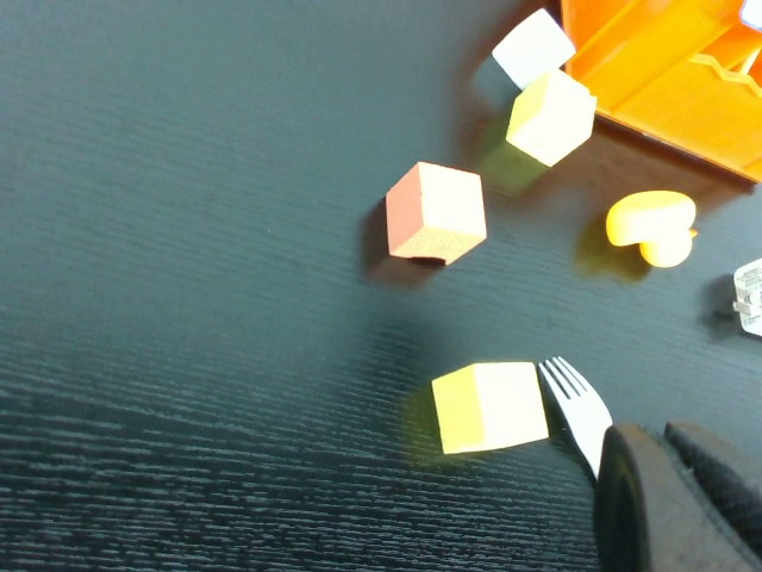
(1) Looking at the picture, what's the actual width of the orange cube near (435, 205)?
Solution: About 0.050 m.
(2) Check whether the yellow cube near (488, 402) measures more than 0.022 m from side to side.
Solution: Yes.
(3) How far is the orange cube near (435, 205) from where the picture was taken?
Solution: About 0.348 m.
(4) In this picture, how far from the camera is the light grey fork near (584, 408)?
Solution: About 0.381 m.
